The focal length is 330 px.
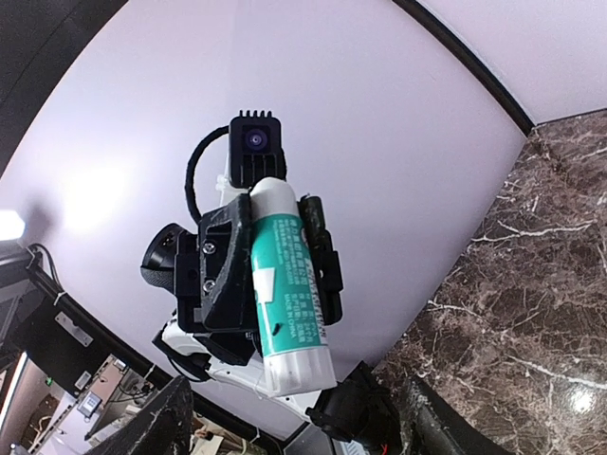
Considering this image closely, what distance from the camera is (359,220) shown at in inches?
25.05

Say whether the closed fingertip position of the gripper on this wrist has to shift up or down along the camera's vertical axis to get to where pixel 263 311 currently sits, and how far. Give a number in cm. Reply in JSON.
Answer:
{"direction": "up", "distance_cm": 2.3}

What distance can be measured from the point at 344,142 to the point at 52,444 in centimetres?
389.9

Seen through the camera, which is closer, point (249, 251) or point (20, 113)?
point (249, 251)

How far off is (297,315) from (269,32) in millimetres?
656

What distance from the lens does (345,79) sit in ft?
2.025

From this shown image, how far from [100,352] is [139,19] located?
79.7cm

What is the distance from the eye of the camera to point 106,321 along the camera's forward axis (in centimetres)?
59.3

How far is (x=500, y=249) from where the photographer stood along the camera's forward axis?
521mm

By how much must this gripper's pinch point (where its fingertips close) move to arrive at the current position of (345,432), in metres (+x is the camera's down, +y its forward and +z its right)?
(0.238, 0.302, 0.072)

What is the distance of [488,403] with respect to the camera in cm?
33.9

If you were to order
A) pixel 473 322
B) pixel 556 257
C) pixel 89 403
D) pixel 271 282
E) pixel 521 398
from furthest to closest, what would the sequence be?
pixel 89 403, pixel 473 322, pixel 556 257, pixel 521 398, pixel 271 282

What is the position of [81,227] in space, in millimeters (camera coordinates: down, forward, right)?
(-2, 575, -442)

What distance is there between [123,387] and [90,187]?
1.785 feet

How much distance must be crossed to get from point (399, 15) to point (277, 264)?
2.517 ft

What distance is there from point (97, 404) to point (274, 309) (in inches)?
170.50

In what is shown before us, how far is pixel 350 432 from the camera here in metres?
0.395

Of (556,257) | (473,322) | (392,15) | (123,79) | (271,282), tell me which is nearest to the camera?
(271,282)

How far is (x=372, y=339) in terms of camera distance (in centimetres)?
65.4

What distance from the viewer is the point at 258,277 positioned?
0.383 ft

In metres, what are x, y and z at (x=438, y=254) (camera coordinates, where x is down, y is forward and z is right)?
(0.057, 0.658, 0.312)

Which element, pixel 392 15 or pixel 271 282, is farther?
pixel 392 15

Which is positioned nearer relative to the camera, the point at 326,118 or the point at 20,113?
the point at 326,118

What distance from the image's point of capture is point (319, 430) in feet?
1.977

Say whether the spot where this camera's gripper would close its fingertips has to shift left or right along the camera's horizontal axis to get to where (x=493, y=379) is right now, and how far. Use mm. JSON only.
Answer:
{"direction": "right", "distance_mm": 275}

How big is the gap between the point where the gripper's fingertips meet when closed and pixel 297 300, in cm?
3.1

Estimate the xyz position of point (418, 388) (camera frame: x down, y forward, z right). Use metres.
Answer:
(0.045, 0.080, 0.035)
